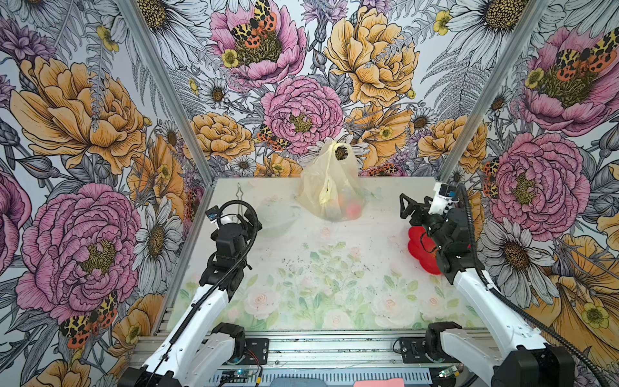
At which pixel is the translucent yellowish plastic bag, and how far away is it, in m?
(331, 187), 0.931 m
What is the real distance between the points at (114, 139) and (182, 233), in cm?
46.7
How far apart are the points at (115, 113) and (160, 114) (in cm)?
21.7
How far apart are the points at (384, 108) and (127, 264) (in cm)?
104.8
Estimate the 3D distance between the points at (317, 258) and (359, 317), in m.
0.26
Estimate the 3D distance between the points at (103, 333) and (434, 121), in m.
1.33
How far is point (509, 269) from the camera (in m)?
0.86
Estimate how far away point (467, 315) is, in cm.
82.6
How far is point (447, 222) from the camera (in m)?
0.60
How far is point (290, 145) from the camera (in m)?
1.13
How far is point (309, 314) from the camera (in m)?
0.82
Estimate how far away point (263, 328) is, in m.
0.80
